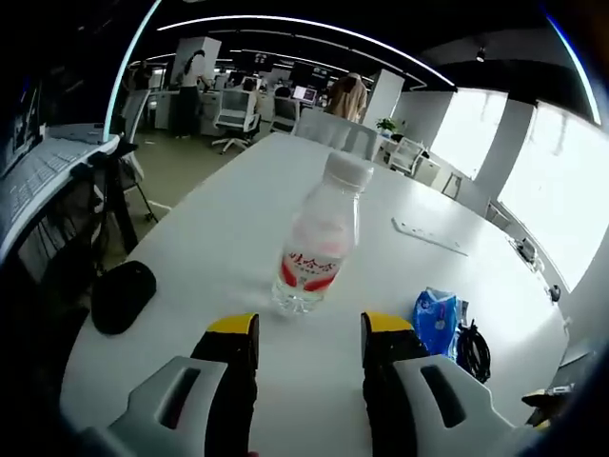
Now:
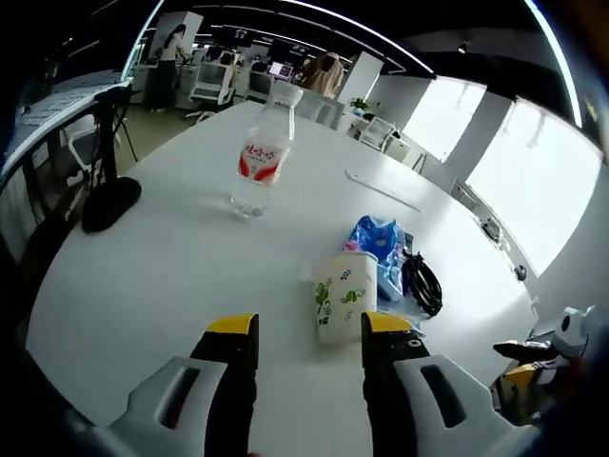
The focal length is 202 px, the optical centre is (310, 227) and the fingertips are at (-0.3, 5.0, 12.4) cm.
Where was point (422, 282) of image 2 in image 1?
[474, 357]
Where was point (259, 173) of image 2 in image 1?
[310, 285]
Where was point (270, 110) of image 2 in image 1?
[322, 189]
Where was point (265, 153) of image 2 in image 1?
[319, 265]
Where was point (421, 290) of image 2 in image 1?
[473, 366]
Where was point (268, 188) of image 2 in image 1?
[322, 295]
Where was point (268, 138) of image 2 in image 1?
[324, 244]
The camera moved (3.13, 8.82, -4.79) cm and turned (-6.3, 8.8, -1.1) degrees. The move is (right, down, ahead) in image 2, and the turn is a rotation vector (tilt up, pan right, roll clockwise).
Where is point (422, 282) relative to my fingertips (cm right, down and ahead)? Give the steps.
Match in image 1: (474, 357)
Lens distortion: too large to triangulate
Depth ≈ 27.5 cm
Right of the camera ≈ 17.6 cm
Down from the camera ≈ 8.7 cm
From the fingertips = (right, down, depth) − fingertips = (17.6, 8.7, 27.5) − (-0.3, 5.0, 12.4) = (17.9, 3.7, 15.1) cm
If I closed now, would that point be between the fingertips? no
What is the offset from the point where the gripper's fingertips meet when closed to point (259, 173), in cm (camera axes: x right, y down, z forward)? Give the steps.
Match in image 1: (310, 285)
Lens distortion: small
Without the rotation = (310, 285) rotated by (6.3, -8.8, 1.1) degrees = (278, 262)
Disparity in y = 262 − 173 = 89 px
Pixels from centre = 262 − 227 = 35 px
Depth = (focal length × move down − pixels from centre × move ahead) ÷ disparity = (202 × 8.82 − 35 × (-4.79)) ÷ 89 = (1781.64 − (-167.65)) ÷ 89 = 1949.29 ÷ 89 = 21.9 cm
Right of the camera ≈ -5.9 cm
Down from the camera ≈ -6.1 cm
From the fingertips = (right, down, depth) − fingertips = (-5.9, -6.1, 21.9) − (-0.3, 5.0, 12.4) = (-5.6, -11.1, 9.5) cm
If I closed now, would that point be between the fingertips? no
